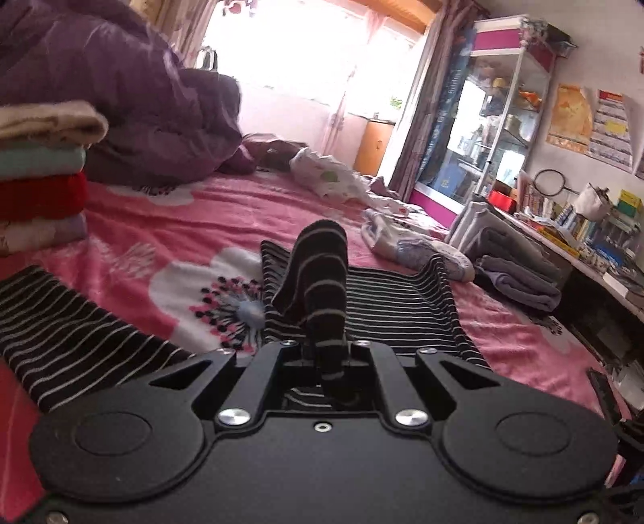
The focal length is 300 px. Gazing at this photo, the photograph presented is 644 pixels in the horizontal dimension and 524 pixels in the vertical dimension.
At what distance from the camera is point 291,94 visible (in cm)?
308.4

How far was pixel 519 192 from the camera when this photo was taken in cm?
150.3

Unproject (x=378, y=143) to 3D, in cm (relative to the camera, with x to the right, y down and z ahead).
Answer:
(62.6, -132.6, 321.6)

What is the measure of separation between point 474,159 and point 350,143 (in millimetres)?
1982

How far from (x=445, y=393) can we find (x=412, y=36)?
4.177 meters

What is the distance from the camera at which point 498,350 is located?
0.360 m

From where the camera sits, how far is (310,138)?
11.101 ft

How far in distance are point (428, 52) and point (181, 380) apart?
266.7 centimetres

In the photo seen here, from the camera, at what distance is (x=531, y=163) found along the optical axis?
5.268 feet

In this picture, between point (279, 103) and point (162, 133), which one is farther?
point (279, 103)

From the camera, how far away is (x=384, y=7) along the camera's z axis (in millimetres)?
2503

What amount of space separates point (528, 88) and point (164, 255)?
2.280m

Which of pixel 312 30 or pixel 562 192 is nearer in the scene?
pixel 562 192

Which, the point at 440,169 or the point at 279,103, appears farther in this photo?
the point at 279,103

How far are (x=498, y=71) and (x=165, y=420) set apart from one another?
2.486 meters

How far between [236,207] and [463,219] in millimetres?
555

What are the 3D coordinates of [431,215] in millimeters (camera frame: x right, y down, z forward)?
(788, -318, 2080)

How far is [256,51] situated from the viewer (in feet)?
8.854

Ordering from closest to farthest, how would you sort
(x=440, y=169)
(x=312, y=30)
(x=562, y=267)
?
(x=562, y=267) < (x=440, y=169) < (x=312, y=30)

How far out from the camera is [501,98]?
159.7 cm

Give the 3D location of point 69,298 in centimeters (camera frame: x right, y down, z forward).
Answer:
(-22.2, 3.4, 18.9)

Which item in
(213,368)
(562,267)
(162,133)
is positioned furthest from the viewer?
(562,267)

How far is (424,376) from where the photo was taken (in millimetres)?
83
